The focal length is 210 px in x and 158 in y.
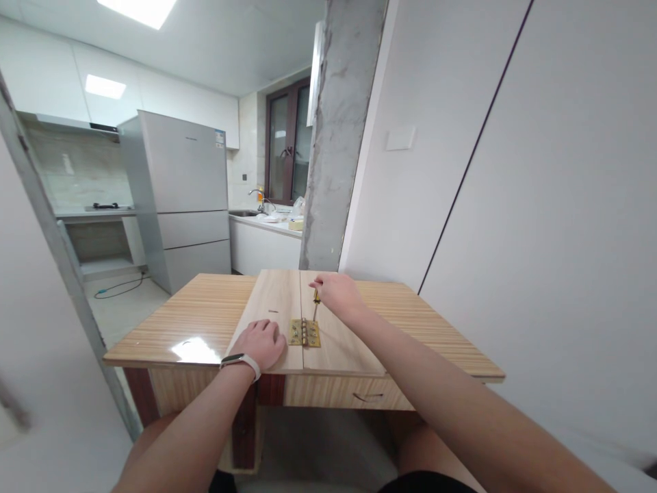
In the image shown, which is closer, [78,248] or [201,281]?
[201,281]

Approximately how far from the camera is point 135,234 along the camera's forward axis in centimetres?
175.7

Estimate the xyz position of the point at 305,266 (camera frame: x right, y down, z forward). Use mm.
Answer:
(-139, 155, 1247)

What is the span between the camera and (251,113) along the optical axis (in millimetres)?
2013

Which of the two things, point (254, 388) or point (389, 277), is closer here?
point (254, 388)

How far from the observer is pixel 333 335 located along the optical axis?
1.812ft

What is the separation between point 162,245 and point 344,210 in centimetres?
139.9

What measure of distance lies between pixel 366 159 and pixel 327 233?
0.46 m

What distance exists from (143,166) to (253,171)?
128.5cm

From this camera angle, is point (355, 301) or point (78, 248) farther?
point (78, 248)

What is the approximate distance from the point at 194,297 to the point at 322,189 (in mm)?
805

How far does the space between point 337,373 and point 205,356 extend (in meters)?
0.29

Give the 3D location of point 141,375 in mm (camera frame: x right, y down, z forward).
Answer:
(-446, 411, 457)

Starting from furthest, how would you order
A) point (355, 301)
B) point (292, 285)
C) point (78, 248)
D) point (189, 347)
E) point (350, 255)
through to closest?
point (78, 248) → point (350, 255) → point (292, 285) → point (189, 347) → point (355, 301)

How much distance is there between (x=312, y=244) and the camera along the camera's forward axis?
3.766ft

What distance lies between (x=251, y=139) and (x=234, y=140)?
0.26 meters

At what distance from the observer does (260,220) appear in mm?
1625

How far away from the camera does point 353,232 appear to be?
3.476 feet

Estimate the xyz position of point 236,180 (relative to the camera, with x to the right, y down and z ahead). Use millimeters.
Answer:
(-1122, -1066, 2461)

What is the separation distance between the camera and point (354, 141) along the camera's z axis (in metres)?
0.85

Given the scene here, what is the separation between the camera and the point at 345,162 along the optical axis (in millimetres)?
903

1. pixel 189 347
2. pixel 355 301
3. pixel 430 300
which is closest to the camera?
pixel 355 301

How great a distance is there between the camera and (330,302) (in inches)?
15.68
